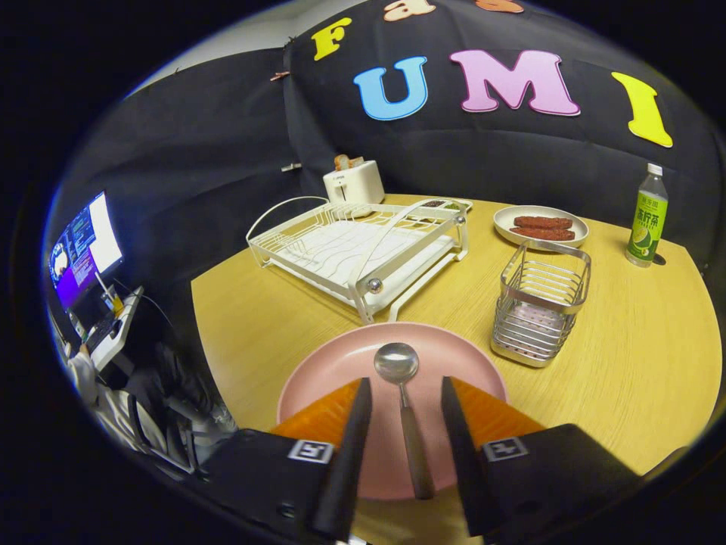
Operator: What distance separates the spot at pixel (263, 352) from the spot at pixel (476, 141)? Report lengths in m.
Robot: ~0.764 metres
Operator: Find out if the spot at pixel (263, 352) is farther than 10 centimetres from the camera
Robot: yep
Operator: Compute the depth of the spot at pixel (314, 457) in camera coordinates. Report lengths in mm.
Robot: ~59 millimetres
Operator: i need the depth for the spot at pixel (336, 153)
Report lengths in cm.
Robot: ~94.7 centimetres
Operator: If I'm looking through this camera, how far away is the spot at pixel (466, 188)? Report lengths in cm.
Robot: ~67.9 centimetres
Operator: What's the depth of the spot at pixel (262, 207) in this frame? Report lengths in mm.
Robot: ~1056 millimetres
